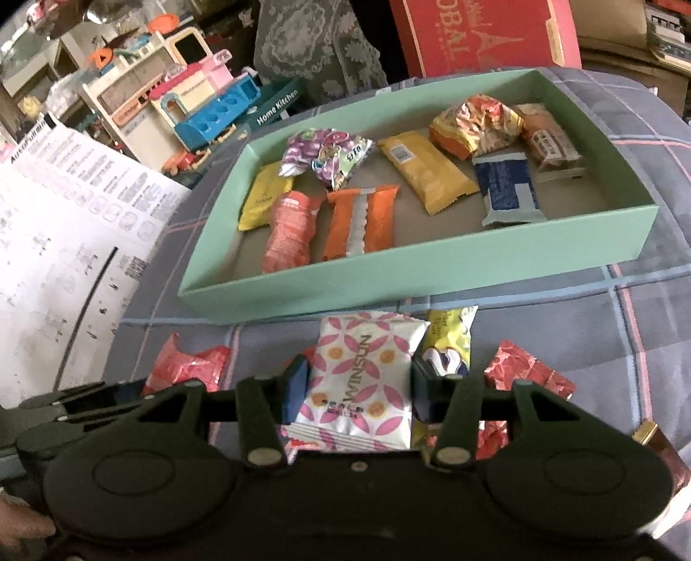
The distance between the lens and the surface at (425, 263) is 7.8 in.
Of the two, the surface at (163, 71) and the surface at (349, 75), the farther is the surface at (349, 75).
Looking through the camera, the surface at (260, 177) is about 14.8 in away.
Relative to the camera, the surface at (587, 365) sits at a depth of 6.3 in.
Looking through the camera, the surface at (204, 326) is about 11.8 in away.
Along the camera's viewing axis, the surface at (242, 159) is 14.5 in out.
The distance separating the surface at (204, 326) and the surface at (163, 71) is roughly 32.9 in.
